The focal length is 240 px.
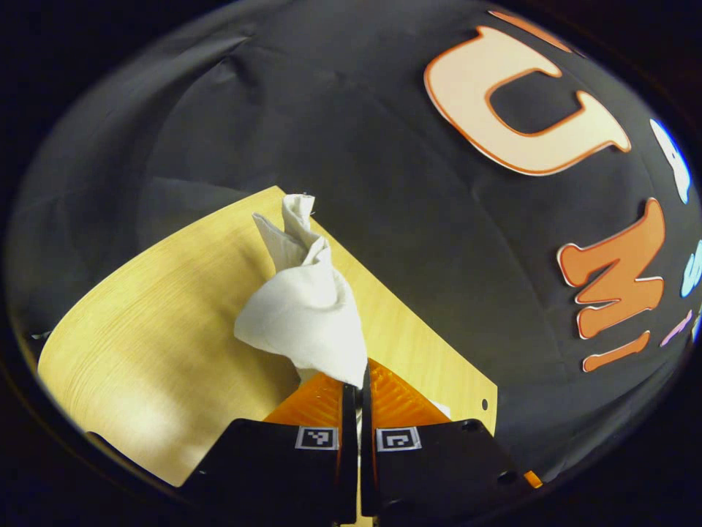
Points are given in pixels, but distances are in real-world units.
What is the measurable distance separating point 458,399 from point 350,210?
2.256 ft

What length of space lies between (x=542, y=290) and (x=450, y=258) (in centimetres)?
24.0

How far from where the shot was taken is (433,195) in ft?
1.30

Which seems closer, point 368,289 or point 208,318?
point 208,318

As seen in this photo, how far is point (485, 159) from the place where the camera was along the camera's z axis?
12.03 inches

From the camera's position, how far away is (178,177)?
1.443 feet

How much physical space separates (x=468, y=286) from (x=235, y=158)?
66.5 cm

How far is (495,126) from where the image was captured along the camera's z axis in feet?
0.86

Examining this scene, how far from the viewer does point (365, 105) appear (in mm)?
329

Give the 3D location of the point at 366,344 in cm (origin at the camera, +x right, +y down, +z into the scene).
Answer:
(3.4, 20.1, 48.4)

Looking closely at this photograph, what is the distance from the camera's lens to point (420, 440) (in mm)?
53

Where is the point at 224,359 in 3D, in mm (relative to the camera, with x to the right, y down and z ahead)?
(-184, 157, 278)

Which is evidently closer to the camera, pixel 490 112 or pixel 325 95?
pixel 490 112

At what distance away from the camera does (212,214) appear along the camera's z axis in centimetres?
42.4

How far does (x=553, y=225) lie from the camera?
30.0 centimetres

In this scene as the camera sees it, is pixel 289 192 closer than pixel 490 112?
No

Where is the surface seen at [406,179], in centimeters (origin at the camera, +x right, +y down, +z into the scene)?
(10.3, -17.6, 39.9)

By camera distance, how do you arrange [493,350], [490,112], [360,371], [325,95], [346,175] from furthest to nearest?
[493,350] → [346,175] → [325,95] → [490,112] → [360,371]

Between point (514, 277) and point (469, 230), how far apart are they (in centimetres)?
16.2

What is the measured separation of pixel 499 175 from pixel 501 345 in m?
0.55

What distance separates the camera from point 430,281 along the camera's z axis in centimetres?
54.1

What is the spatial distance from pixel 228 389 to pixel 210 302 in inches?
6.06

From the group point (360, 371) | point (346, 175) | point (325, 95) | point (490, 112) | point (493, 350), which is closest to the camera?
point (360, 371)
